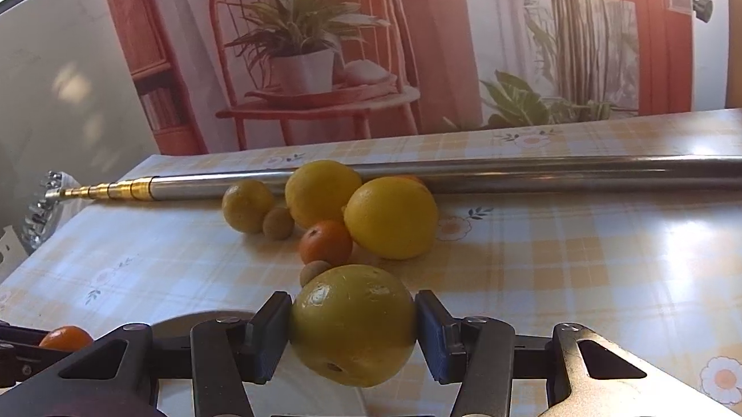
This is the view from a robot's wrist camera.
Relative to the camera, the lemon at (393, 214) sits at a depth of 27 centimetres.
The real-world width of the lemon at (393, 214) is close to 6 centimetres.
